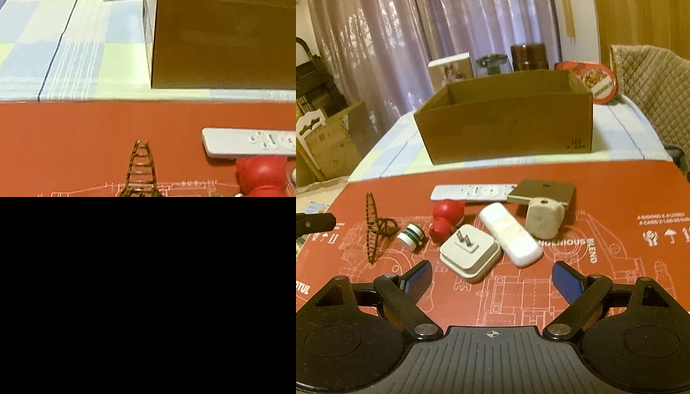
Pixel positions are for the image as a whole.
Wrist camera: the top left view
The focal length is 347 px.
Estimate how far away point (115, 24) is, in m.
0.561
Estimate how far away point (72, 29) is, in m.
0.538
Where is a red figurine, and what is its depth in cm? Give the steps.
Pixel: (260, 179)
Edges: (239, 189), (286, 188)
Apparent size = sqrt((286 - 239)**2 + (189 - 188)**2) = 47 px
True size ~ 4.4 cm
Distance from the camera = focal length * true size / apparent size = 347 * 4.4 / 47 = 32.5 cm
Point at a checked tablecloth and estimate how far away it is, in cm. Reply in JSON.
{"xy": [68, 35], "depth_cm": 52.4}
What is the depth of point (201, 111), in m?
0.418
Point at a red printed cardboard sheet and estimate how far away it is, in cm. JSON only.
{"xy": [41, 160], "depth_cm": 33.6}
